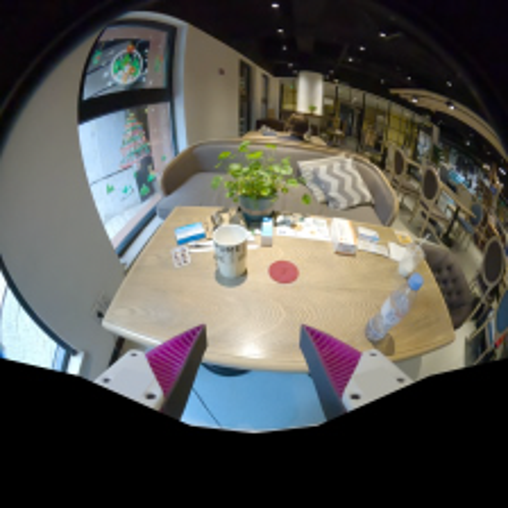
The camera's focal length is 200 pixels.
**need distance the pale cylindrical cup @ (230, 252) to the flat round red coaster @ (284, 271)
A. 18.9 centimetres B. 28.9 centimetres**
A

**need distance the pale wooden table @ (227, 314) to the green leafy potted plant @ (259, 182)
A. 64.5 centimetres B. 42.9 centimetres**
B

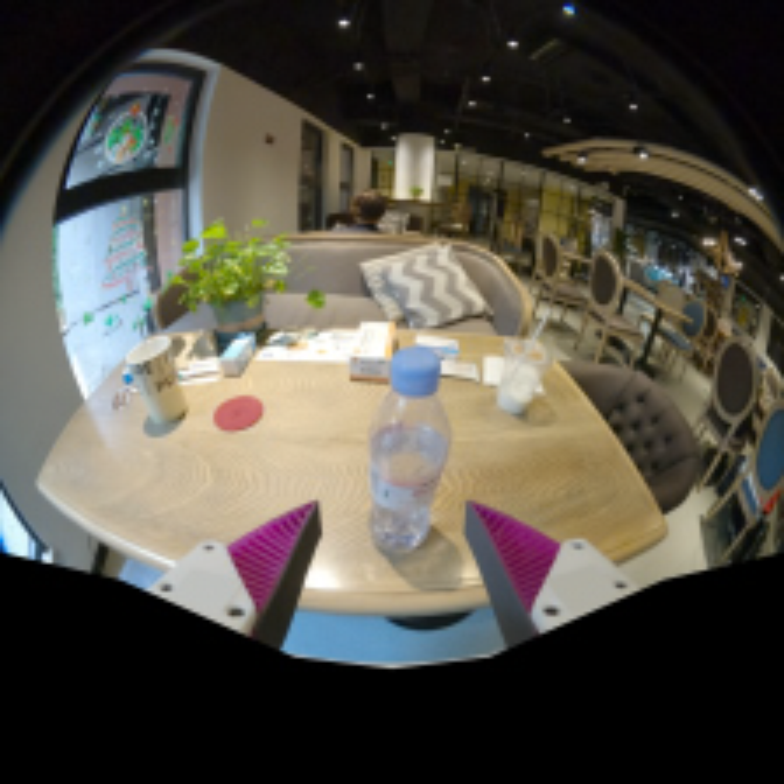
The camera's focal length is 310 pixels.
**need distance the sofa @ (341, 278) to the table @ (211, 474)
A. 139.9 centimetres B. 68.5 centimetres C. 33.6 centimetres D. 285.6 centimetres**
A

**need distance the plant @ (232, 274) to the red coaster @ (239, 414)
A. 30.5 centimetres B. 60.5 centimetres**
A

